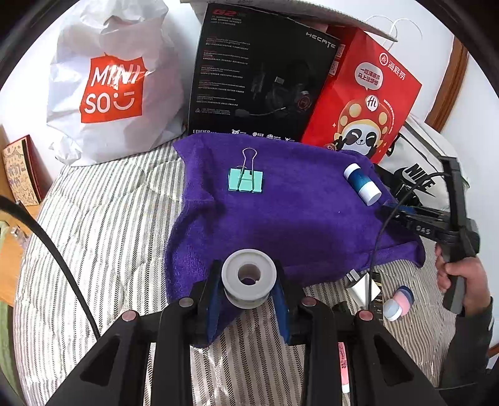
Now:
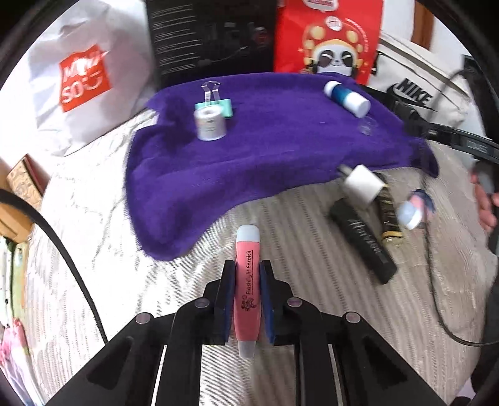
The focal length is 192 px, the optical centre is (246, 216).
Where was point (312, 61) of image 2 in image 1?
[340, 138]
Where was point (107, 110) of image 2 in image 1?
[130, 136]
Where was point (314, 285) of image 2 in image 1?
hidden
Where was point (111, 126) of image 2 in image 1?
[129, 153]
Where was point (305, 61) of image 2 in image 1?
[335, 136]
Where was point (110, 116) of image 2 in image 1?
[131, 144]
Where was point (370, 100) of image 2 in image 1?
[382, 189]
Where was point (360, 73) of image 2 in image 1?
[377, 152]
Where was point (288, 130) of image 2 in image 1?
[310, 219]
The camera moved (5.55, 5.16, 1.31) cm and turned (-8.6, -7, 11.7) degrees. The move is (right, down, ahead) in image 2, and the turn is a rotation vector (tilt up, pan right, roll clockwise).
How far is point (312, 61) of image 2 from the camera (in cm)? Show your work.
In image 1: (340, 138)
Lens distortion: too large to triangulate
Depth by eye: about 24.7 cm
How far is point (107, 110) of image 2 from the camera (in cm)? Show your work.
In image 1: (130, 136)
Lens distortion: too large to triangulate
Depth by eye: about 19.4 cm
